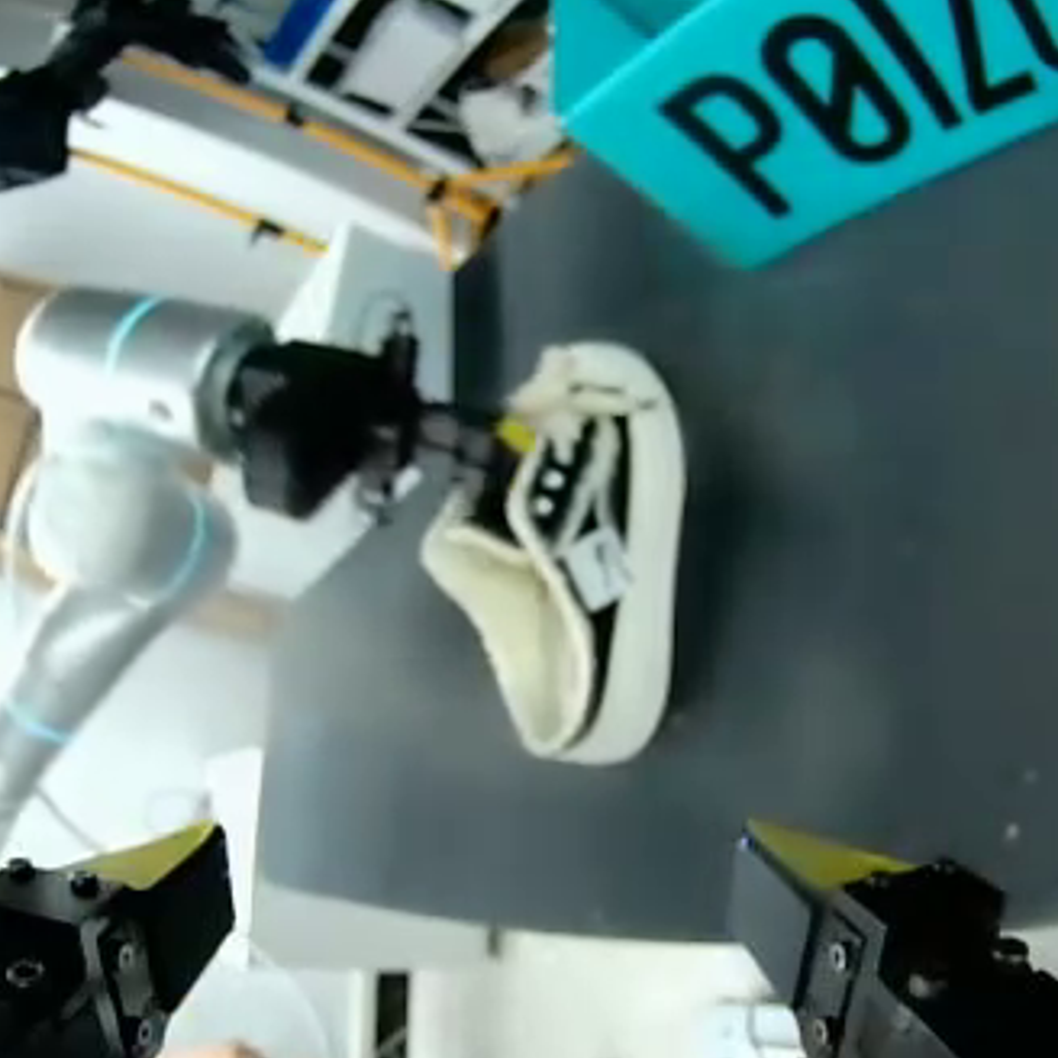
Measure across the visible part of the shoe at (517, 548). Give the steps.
True span ≈ 13.8 cm
Edges: (424, 542), (674, 560)
Span in pixels = √((674 - 424)² + (560 - 542)²) = 251 px
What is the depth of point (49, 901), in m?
0.07
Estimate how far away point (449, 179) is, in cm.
212.8
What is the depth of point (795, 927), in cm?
8.1
